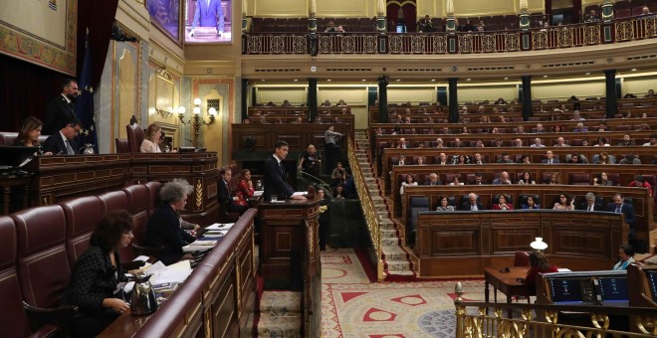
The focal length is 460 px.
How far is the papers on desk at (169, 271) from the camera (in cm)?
212.3
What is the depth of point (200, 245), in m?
2.98
